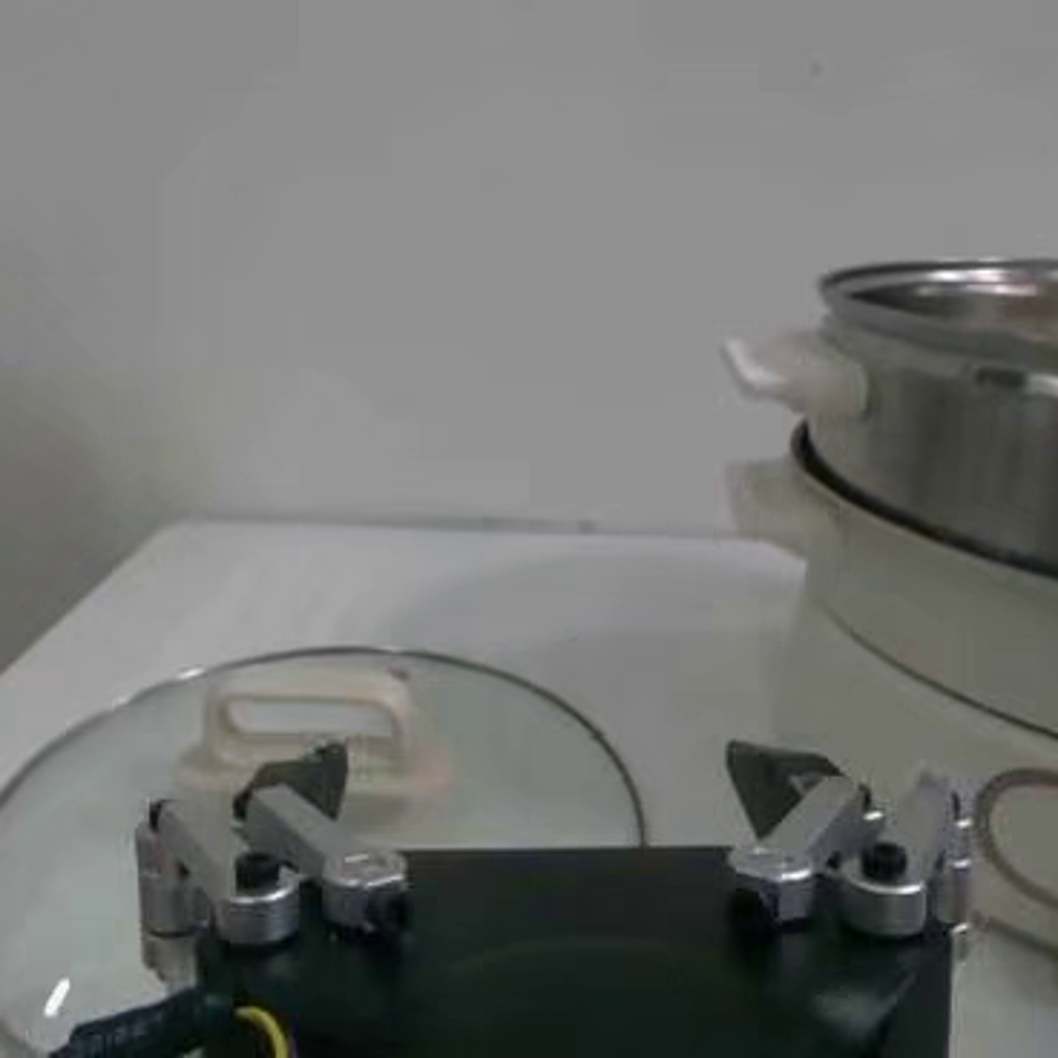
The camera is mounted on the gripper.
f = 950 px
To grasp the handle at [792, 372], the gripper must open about 5 cm.
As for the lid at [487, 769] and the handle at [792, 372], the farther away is the lid.
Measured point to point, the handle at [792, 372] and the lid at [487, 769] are 22 cm apart.
